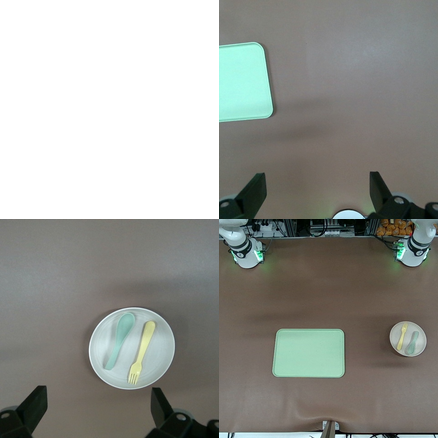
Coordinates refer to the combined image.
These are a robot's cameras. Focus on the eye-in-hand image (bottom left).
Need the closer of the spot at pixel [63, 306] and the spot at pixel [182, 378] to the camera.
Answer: the spot at pixel [63, 306]
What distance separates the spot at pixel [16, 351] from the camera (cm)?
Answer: 41 centimetres
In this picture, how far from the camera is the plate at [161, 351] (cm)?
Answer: 43 centimetres
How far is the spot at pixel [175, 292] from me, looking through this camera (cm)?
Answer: 41 centimetres
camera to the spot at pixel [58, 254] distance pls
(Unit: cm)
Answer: 37 centimetres
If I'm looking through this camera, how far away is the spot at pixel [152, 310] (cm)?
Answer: 41 centimetres
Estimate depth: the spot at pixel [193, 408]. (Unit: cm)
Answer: 48 centimetres
